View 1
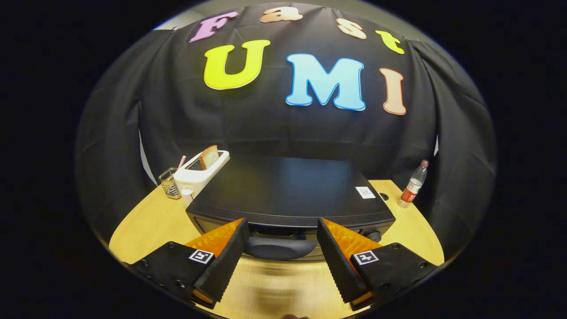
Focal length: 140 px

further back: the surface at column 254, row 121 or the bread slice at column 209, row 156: The surface at column 254, row 121.
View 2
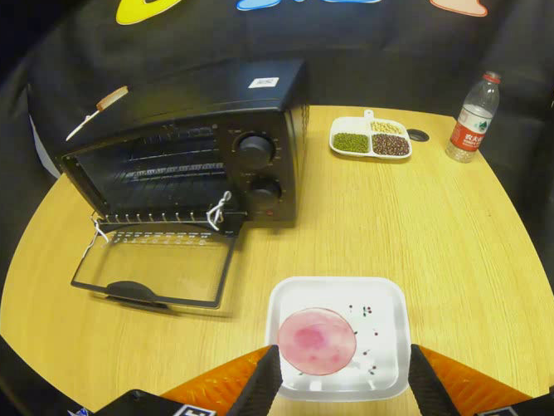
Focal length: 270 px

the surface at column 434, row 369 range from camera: 3 inches.
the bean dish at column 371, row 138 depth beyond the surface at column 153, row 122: 10 inches.
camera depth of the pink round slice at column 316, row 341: 9 inches.
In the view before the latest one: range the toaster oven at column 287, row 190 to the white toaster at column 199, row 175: 9 inches.
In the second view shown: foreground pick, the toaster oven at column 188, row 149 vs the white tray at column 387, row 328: The white tray.
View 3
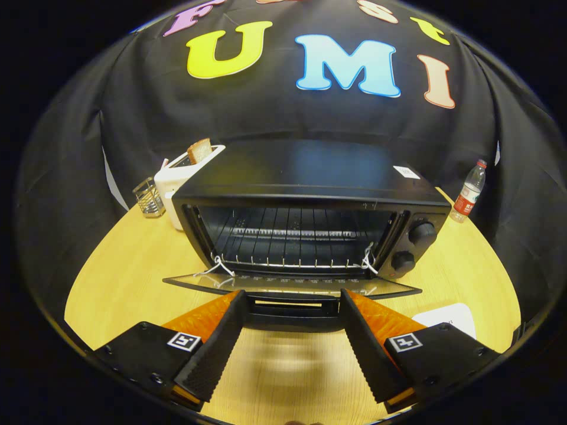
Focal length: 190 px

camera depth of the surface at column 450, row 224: 16 inches.
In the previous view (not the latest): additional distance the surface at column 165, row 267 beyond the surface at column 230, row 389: 11 inches.
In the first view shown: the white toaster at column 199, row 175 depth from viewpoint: 12 inches.
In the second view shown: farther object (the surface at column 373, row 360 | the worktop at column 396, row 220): The worktop at column 396, row 220.
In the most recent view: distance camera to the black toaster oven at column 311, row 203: 7 inches.
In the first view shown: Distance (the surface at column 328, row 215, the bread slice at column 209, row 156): 14 inches.
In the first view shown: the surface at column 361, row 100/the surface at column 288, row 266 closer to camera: The surface at column 288, row 266.
